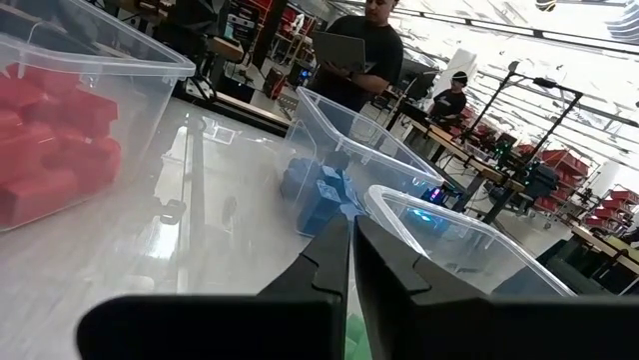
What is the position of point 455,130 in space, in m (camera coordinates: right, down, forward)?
(1.686, -0.618, 3.875)

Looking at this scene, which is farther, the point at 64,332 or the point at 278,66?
the point at 278,66

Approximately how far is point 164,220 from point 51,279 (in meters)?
0.115

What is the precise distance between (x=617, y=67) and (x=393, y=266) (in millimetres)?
5005

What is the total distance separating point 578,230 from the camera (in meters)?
2.486

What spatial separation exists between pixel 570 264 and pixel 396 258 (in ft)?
10.602

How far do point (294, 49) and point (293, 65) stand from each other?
0.211 m

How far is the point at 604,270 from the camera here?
244.2cm

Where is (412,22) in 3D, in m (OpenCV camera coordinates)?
(1.472, -2.403, 4.859)

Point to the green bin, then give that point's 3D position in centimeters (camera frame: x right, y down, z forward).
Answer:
[355,338], at (3.5, 13.4, 27.7)

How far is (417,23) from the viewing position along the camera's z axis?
15.774 feet

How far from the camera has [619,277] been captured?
234.4 cm

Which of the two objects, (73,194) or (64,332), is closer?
(64,332)

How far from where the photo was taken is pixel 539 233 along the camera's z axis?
379.5 centimetres

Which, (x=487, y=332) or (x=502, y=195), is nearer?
(x=487, y=332)

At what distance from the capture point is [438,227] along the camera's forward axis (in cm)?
30.0

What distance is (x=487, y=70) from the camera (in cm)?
433.8

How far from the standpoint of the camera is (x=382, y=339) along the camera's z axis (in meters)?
0.078
